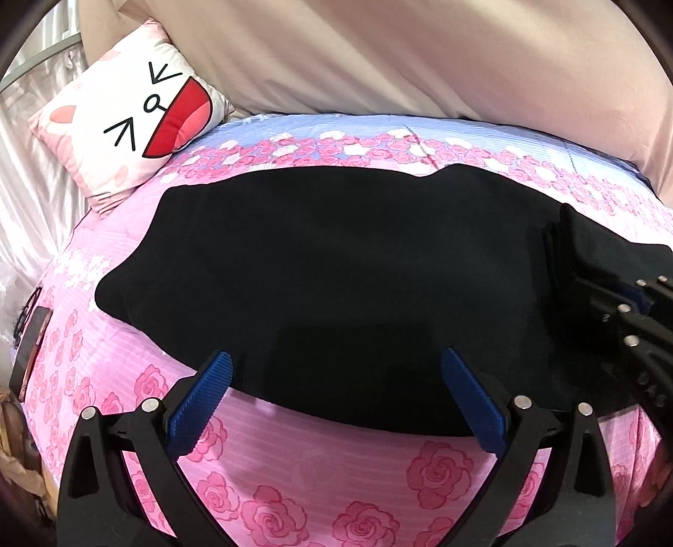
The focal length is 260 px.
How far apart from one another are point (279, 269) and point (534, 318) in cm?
17.1

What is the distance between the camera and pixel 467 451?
100mm

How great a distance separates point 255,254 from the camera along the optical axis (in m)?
0.18

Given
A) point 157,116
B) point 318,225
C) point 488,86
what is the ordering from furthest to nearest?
1. point 157,116
2. point 488,86
3. point 318,225

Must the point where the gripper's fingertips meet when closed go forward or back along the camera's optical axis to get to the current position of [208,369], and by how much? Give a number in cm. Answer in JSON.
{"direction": "back", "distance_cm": 3.8}

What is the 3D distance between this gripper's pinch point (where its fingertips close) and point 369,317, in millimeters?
26

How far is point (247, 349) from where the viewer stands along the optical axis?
0.457 ft

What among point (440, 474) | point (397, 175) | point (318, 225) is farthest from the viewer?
point (397, 175)

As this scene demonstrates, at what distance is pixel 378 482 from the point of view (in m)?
0.10

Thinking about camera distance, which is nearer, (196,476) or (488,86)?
(196,476)

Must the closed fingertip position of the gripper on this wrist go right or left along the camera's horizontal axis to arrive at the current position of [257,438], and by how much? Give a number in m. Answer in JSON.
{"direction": "left", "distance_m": 0.043}

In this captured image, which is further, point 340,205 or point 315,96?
point 315,96

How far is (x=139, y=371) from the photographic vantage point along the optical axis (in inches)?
5.70

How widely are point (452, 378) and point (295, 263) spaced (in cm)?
11.8

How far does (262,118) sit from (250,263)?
0.43 metres

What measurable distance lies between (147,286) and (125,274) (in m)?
0.04

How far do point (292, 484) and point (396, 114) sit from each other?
1.638 ft

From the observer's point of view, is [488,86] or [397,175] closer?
[397,175]

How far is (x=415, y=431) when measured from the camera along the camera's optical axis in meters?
0.11

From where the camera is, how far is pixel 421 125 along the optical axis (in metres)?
0.35

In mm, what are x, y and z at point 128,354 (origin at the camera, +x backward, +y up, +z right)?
(-153, -65, -169)

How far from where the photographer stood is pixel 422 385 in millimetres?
119

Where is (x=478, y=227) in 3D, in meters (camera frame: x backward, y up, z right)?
(-0.173, 0.036, 0.108)

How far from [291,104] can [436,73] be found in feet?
0.88

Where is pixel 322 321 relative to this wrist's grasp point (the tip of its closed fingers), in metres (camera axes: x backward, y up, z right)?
(-0.015, 0.009, -0.007)

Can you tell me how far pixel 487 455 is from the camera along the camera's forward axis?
95mm

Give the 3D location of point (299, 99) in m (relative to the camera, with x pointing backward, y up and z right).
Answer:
(-0.395, 0.322, -0.066)
